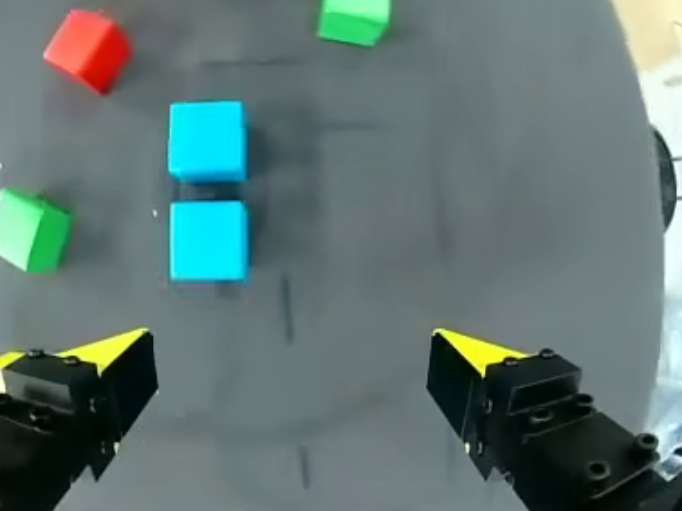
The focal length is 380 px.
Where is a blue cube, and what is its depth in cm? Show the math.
Position in the image: (208, 232)
Edge pixels: (170, 241), (248, 241)
Span in the image = 248 − 170 = 78 px
Physical span ≈ 3.1 cm
Distance from the camera = focal length × physical span ÷ span in the image = 380 × 3.1 ÷ 78 = 15.1 cm
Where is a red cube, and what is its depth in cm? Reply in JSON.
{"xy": [87, 47], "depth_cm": 14.8}
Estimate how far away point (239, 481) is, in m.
0.162
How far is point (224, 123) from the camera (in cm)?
15.0
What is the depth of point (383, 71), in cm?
18.9
